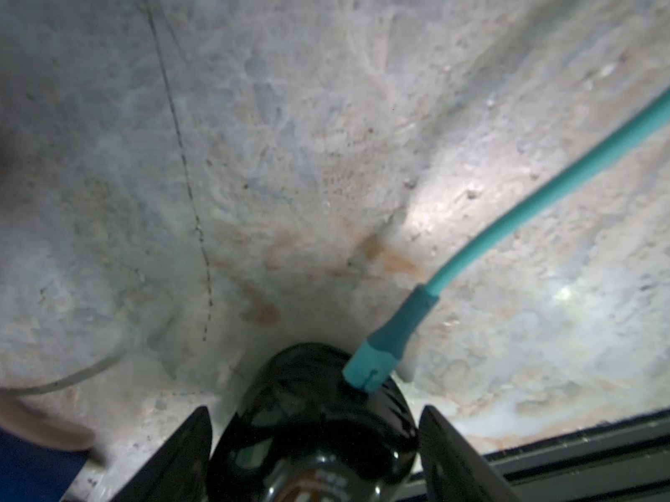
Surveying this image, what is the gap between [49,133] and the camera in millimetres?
66

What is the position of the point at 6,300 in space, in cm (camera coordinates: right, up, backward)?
(-10.8, -1.5, -8.4)

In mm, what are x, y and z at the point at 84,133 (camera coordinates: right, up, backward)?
(-63, 28, -67)

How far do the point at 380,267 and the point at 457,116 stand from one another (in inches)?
1.62

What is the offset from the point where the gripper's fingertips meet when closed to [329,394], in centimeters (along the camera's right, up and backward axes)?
(0.5, 1.5, 1.8)

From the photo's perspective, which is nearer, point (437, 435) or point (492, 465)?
point (437, 435)

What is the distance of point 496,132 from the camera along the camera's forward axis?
72 mm

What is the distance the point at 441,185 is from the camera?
76mm

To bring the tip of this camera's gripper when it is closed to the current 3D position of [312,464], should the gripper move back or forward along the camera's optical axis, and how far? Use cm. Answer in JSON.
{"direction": "back", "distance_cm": 2.5}

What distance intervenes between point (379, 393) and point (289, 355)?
29 millimetres

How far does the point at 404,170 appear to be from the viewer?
0.074 metres

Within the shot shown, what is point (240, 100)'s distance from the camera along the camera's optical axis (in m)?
0.066

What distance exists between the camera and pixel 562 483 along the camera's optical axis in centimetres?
12.2

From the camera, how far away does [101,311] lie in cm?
8.7

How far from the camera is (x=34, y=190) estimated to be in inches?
2.80

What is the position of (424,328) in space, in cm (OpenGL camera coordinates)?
(2.9, -2.4, -9.4)

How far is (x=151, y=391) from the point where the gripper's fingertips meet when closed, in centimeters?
6.3

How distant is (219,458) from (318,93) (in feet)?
0.313

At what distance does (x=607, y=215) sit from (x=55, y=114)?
14.5 centimetres

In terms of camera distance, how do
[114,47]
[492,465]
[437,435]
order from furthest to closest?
[492,465] > [437,435] > [114,47]

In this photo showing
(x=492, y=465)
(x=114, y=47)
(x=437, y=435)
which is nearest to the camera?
(x=114, y=47)

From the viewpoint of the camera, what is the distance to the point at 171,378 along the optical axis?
99 millimetres

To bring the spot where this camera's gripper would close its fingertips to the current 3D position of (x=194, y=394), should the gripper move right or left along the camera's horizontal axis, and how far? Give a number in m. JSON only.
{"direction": "left", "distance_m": 0.047}

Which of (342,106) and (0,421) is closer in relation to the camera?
(342,106)

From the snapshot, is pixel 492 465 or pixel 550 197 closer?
pixel 550 197

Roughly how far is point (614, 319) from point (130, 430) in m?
0.179

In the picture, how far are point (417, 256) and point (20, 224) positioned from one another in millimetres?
115
